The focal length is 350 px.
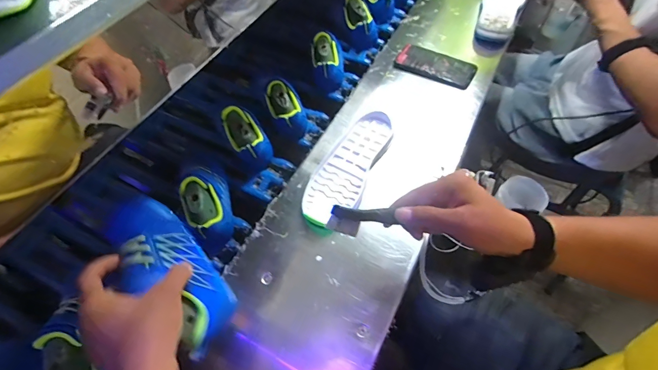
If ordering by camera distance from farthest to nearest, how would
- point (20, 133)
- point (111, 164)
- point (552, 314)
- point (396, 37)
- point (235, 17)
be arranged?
point (552, 314)
point (235, 17)
point (396, 37)
point (111, 164)
point (20, 133)

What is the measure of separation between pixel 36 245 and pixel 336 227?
51.9 cm

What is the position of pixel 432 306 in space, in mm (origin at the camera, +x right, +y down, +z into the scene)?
(172, 201, 574)

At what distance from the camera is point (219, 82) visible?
31.37 inches

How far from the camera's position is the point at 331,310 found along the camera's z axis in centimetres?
46.8

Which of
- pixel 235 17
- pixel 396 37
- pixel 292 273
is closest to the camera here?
pixel 292 273

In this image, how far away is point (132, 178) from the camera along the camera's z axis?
719 mm

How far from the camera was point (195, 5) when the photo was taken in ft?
2.96

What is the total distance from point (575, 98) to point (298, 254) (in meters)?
0.64

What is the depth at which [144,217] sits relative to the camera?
40.1 cm

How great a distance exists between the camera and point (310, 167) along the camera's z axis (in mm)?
603

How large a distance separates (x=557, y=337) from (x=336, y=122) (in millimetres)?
482

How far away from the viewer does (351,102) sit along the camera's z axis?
0.68m

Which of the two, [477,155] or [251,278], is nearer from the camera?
[251,278]

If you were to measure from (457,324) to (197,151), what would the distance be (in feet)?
1.84

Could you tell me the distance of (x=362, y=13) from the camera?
2.520 ft

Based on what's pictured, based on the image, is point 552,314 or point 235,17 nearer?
point 235,17

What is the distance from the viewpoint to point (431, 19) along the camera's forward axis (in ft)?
2.66

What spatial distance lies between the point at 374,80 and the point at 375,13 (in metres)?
0.26

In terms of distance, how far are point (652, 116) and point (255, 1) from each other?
937 mm

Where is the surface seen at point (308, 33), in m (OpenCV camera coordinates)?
(-0.054, -0.397, 0.908)

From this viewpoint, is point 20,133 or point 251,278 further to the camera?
point 20,133

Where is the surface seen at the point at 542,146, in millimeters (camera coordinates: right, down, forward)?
(477, -86, 771)
